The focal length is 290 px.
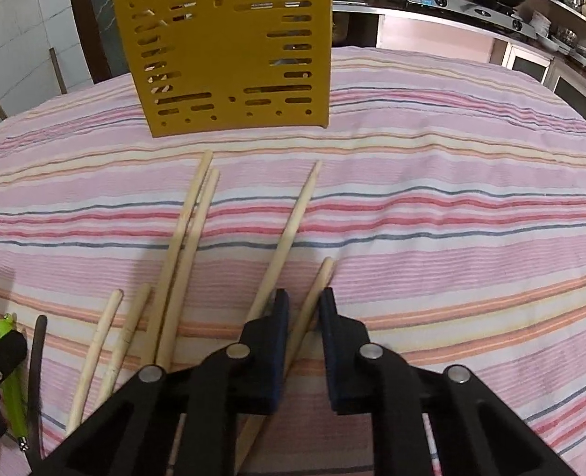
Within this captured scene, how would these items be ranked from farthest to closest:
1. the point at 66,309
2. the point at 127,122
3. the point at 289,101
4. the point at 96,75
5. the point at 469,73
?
the point at 96,75 > the point at 469,73 > the point at 127,122 > the point at 289,101 > the point at 66,309

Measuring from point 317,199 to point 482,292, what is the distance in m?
0.104

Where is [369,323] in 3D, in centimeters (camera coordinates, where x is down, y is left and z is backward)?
(3.7, -3.3, -11.8)

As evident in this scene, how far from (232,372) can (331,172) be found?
0.135m

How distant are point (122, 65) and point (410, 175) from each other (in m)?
1.777

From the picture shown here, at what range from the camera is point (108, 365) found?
107 millimetres

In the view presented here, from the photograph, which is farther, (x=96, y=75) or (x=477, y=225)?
(x=96, y=75)

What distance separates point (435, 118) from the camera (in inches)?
8.27

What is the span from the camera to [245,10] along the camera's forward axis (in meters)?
0.140

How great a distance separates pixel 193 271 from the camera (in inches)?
5.36

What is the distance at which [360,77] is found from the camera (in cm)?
25.7

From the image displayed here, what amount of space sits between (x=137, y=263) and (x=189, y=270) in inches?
1.35

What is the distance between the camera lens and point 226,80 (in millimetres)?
182

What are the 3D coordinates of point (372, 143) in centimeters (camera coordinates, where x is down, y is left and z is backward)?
(-6.7, -5.6, -19.2)

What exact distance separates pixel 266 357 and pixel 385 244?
89 mm

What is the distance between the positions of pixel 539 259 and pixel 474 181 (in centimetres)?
7.0

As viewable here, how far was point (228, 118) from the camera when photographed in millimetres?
209

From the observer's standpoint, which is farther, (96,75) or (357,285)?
(96,75)

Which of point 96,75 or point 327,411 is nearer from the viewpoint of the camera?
point 327,411

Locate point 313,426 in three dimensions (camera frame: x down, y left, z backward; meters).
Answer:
(0.073, -0.007, -0.094)

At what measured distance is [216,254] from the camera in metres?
0.142

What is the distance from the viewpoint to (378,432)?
4.8 cm

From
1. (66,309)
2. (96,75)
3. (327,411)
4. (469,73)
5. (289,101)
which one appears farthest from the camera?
(96,75)
